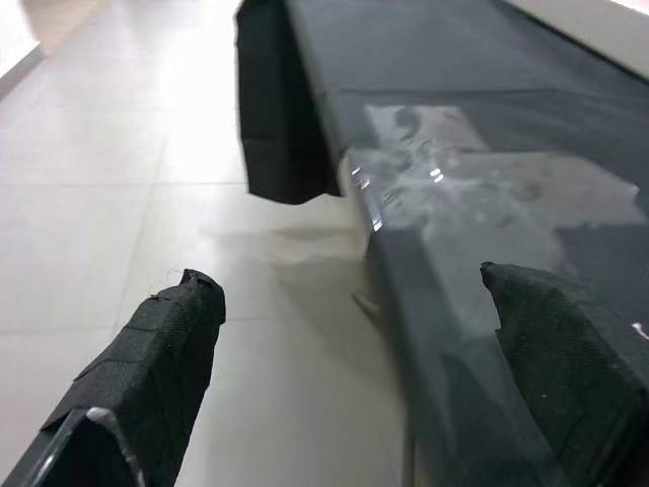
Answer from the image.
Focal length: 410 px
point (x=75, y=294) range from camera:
87 cm
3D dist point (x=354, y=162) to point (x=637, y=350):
16 cm
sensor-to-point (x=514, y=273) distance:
9 cm
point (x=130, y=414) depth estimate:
6 cm
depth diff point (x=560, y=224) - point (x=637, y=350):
11 cm
